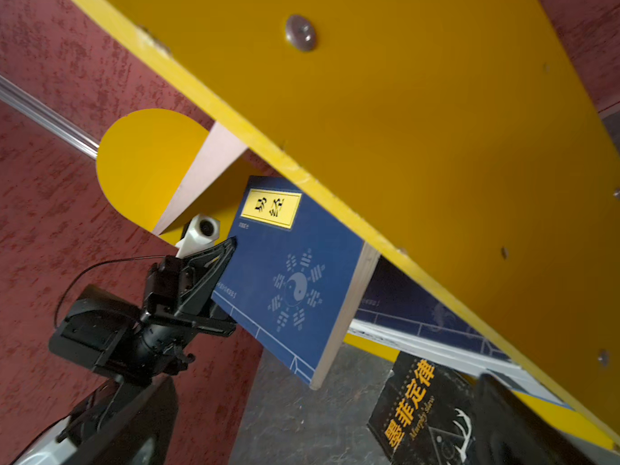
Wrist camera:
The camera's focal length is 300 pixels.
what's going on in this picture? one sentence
a black robotic gripper is holding a blue book with chinese writing and a yin-yang design by a yellow shelf, with other books nearby and a reddish wall behind.
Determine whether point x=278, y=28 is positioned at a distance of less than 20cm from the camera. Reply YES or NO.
YES.
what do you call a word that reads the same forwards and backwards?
a word that reads the same both ways is called a palindrome.
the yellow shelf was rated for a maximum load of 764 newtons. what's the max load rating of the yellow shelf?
the yellow shelf is rated for a maximum load of 764 newtons.
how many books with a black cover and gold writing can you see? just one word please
one
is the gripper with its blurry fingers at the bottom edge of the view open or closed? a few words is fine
it's open
